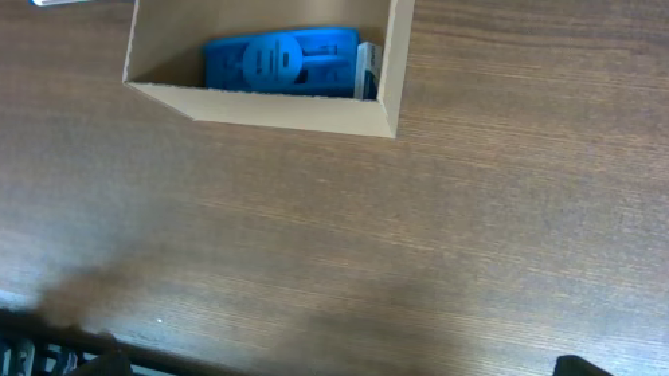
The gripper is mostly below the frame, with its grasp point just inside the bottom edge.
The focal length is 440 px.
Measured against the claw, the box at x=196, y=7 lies left.
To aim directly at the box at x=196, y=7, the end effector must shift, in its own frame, up.
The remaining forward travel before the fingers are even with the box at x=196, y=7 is 362 mm.
